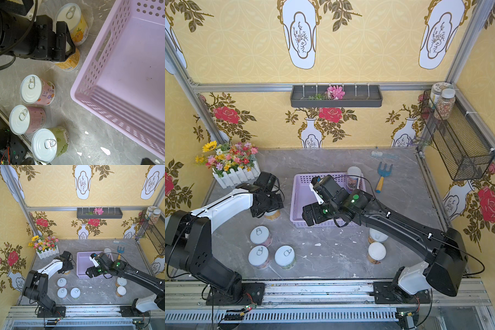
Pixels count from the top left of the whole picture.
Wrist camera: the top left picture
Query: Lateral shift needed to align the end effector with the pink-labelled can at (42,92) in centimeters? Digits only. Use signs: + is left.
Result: 11.3
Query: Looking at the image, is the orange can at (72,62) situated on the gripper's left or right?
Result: left
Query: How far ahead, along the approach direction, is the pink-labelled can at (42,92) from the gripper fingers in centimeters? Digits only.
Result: 21.0
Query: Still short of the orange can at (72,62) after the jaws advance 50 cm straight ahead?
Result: nope
